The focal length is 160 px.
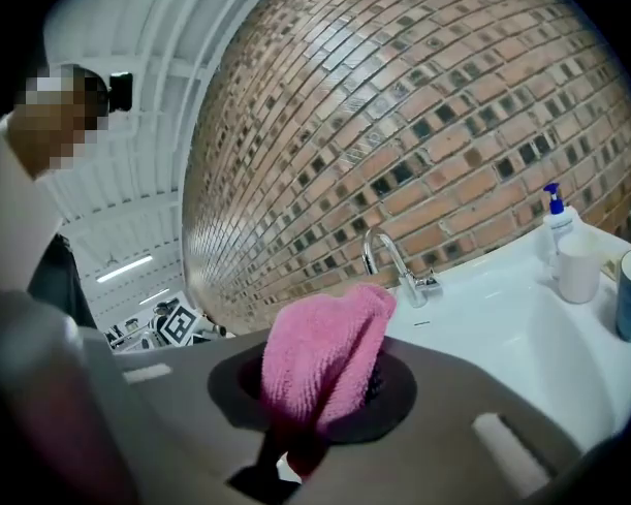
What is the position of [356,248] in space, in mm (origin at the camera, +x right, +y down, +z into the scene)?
(136, -13, 506)

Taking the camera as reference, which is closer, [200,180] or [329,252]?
[329,252]

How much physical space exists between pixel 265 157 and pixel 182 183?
1.609m

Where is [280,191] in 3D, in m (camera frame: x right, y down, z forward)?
(-0.144, -0.249, 0.605)

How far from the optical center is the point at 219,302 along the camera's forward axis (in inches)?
77.82

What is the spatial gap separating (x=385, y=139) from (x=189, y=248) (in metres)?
2.790

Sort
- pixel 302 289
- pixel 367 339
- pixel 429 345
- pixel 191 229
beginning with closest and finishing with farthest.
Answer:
pixel 367 339, pixel 429 345, pixel 302 289, pixel 191 229

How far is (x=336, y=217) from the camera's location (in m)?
0.508

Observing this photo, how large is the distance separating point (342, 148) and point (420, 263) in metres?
0.411

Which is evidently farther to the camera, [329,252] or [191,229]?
[191,229]

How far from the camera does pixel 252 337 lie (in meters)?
0.074

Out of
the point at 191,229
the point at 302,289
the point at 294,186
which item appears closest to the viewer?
the point at 294,186

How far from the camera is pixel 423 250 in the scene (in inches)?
15.19

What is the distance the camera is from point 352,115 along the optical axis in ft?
1.151

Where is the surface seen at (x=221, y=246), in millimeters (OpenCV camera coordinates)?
(-766, -48, 1166)

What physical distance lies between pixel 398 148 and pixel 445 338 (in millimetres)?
488

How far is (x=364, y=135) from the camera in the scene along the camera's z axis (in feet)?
1.184

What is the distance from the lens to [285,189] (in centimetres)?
58.7

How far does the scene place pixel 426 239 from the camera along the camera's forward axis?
373mm

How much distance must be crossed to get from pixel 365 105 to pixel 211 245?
1544 millimetres

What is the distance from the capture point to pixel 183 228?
197.2cm

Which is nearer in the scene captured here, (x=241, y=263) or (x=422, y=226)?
(x=422, y=226)

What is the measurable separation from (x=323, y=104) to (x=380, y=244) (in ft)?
1.559
